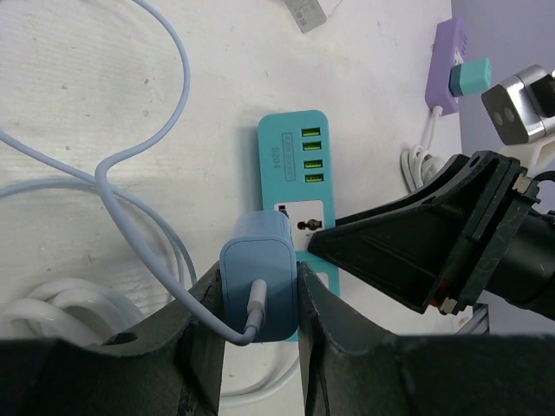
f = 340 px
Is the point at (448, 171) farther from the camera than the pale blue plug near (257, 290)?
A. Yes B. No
A

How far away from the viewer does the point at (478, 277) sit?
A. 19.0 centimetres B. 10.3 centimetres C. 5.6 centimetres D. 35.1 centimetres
A

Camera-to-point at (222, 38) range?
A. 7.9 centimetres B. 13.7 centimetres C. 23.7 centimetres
C

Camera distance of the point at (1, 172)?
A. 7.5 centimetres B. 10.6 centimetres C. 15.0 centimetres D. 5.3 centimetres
C

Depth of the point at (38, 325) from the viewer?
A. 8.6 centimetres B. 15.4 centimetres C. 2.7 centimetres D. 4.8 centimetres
B

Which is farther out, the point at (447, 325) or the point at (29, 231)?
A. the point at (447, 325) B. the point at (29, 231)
A

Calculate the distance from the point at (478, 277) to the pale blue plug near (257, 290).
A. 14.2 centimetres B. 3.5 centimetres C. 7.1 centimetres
A

